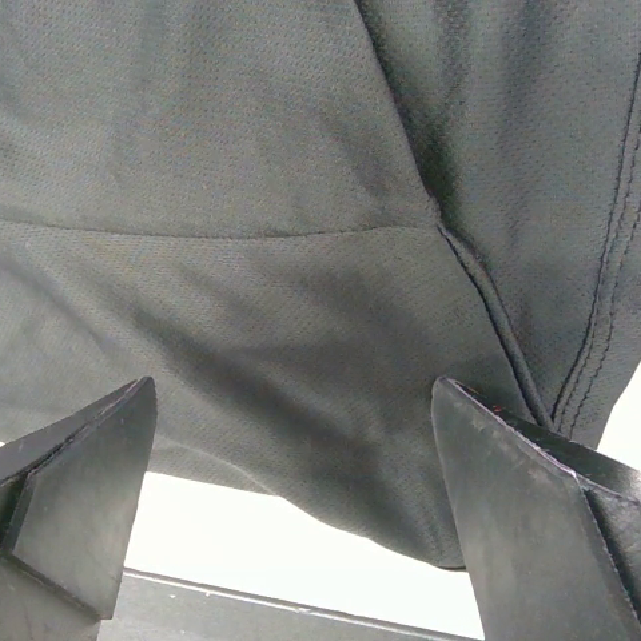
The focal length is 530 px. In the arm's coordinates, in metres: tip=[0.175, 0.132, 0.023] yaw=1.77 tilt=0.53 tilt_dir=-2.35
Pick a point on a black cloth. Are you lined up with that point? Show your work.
Black cloth: at (294, 212)
Going straight down, the gripper lands at: (309, 366)
Offset right in the picture ≈ -0.003 m
Offset up in the picture ≈ 0.049 m
Picture right, in the arm's axes = (cos(yaw), sin(yaw)) = (cos(1.77), sin(1.77)) = (-0.198, 0.980)
Picture up, in the arm's axes = (-sin(yaw), cos(yaw)) = (-0.980, -0.198)
Move = offset right × picture right + offset up × picture up = -0.003 × (-0.198, 0.980) + 0.049 × (-0.980, -0.198) = (-0.047, -0.013) m
Goal = tip + move = (0.175, 0.132) + (-0.047, -0.013) = (0.128, 0.119) m
Length of the move = √((-0.047)² + (-0.013)²) = 0.049 m
Lined up (within 0.02 m)? 0.049 ≥ 0.02, so no
